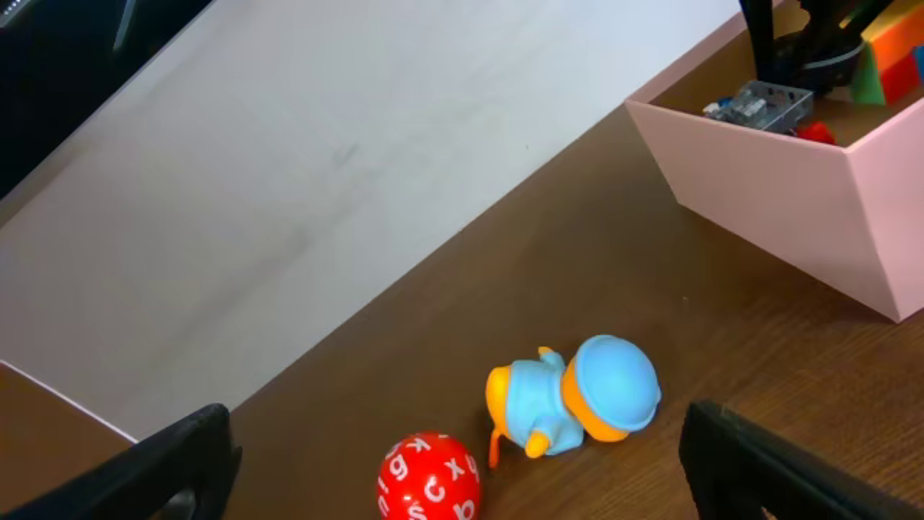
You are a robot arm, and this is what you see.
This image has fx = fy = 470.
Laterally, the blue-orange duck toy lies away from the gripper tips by 54 mm to the right.
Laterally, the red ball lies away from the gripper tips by 19 mm to the left.
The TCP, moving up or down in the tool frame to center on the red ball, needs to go 158 mm down.
